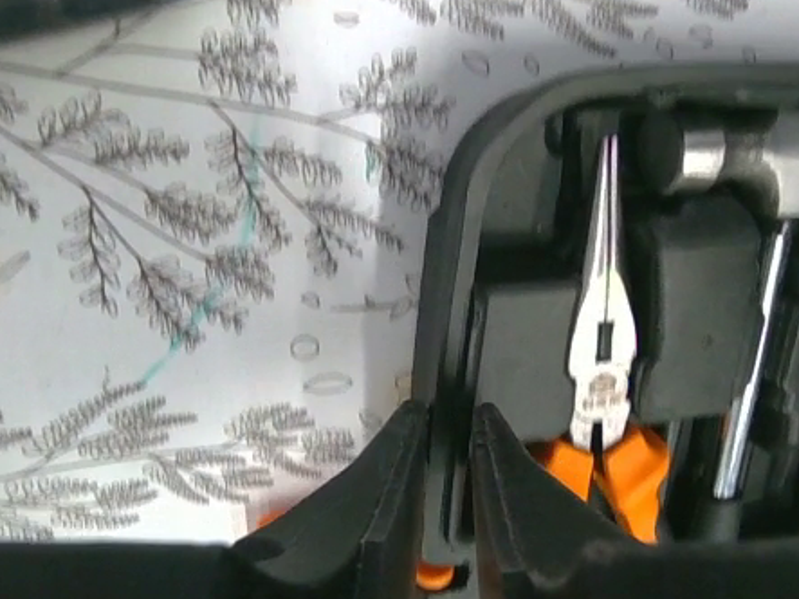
**Question:** If the pliers at (612, 453) were pushed straight away from the hammer at (785, 157), which way would it move from the camera's view, left or right?
**Answer:** Left

**Question:** If the hammer at (785, 157) were nudged slightly to the left in the image, would the gap between it and the pliers at (612, 453) in the photo shrink?
**Answer:** Yes

